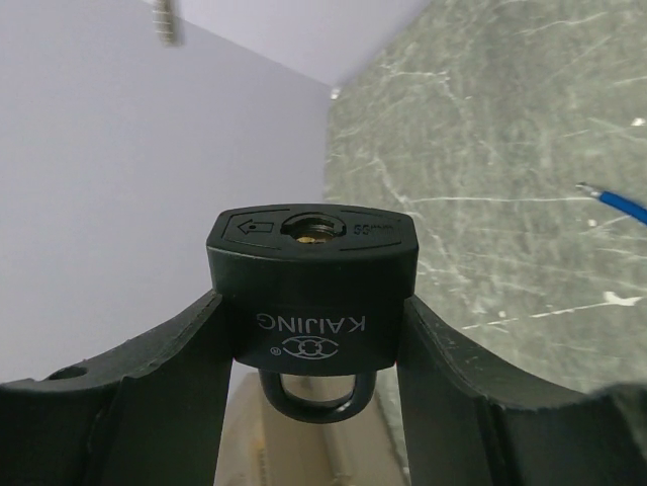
What's the range from the camera to the spot at column 298, row 77?
Answer: 1.053 metres
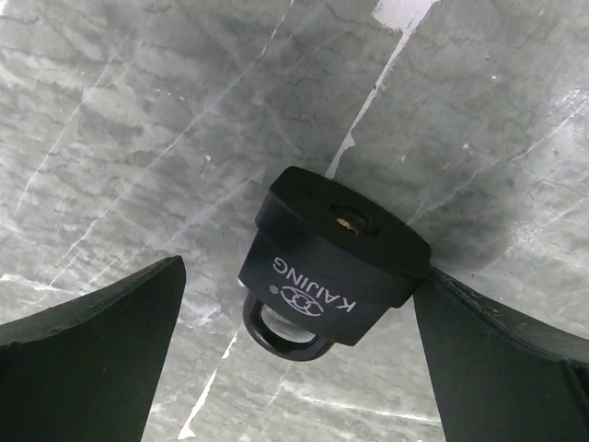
What's the range from the camera to the spot at column 476, row 377?
Answer: 0.090 metres
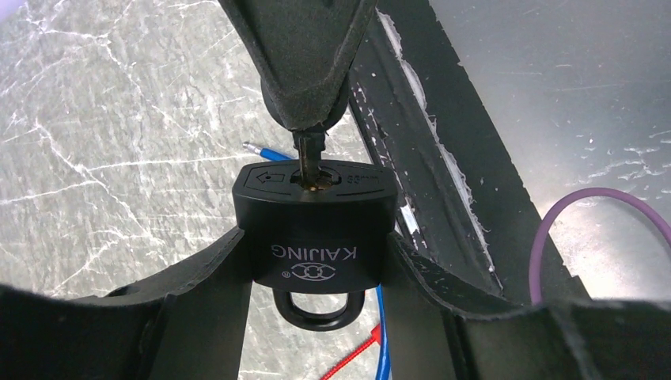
What's the range from the camera to the spot at column 637, row 154?
Answer: 0.293 metres
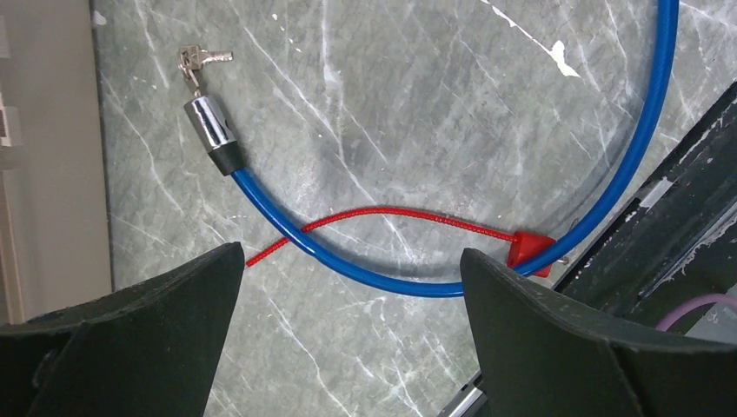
What's the range from the camera to the spot at column 614, row 306?
Answer: 0.336 metres
